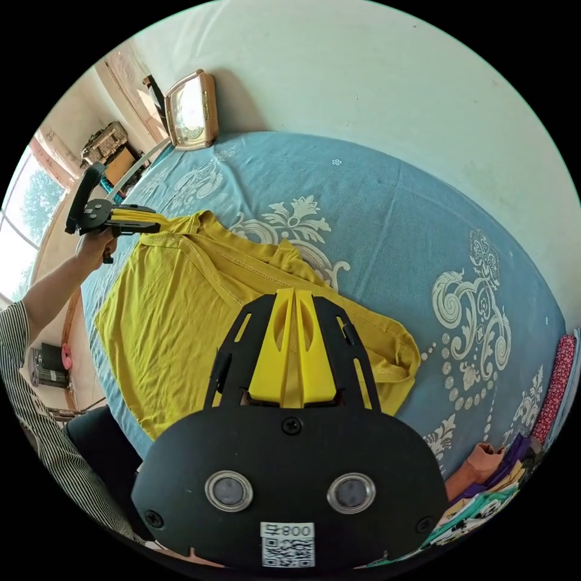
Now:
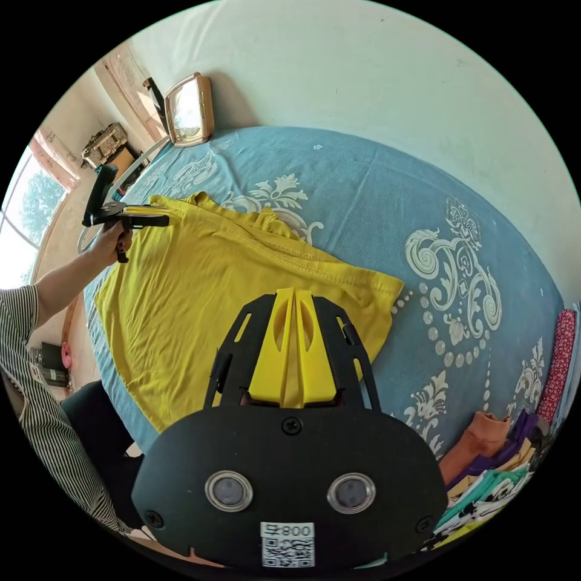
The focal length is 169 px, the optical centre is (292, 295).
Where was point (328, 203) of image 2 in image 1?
[354, 238]
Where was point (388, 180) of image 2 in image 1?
[415, 209]
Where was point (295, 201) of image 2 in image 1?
[317, 233]
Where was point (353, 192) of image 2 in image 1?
[380, 225]
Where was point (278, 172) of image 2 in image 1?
[294, 192]
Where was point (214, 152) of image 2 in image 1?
[219, 160]
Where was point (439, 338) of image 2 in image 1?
[453, 385]
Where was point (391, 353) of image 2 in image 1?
[410, 404]
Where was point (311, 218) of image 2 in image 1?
[336, 256]
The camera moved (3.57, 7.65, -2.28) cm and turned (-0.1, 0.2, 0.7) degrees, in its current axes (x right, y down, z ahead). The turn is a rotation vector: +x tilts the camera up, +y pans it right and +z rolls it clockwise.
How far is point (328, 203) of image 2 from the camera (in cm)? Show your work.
Same point in image 1: (354, 238)
Lens distortion: too large to triangulate
Estimated depth ≈ 29.8 cm
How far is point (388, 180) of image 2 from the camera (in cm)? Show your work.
Same point in image 1: (415, 209)
Lens distortion: too large to triangulate
Estimated depth ≈ 29.1 cm
